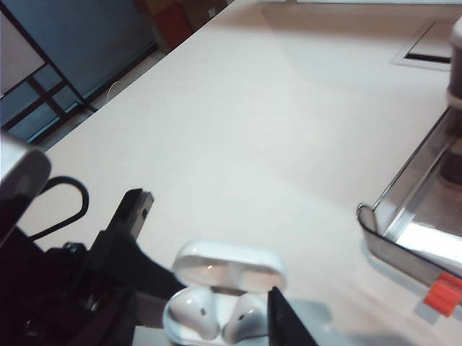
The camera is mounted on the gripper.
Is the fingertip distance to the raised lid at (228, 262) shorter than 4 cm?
yes

